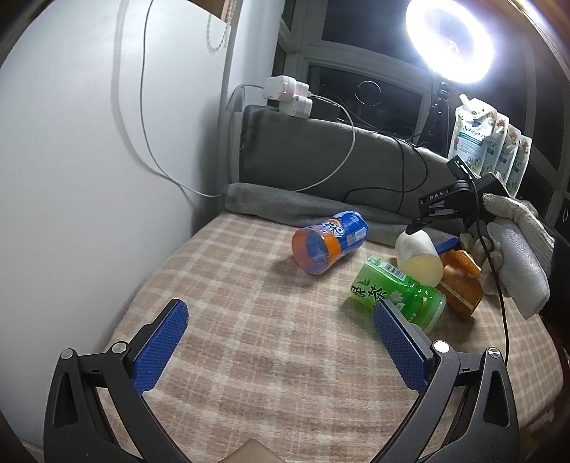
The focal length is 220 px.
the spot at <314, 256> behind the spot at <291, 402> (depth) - 5.3 in
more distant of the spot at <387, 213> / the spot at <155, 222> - the spot at <387, 213>
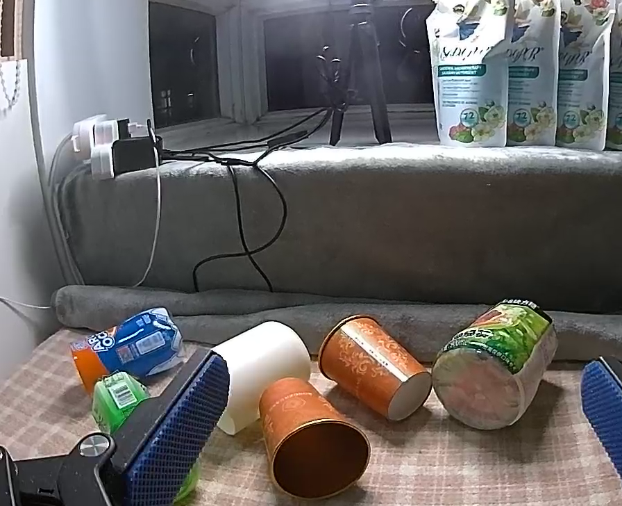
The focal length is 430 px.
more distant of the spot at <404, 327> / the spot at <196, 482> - the spot at <404, 327>
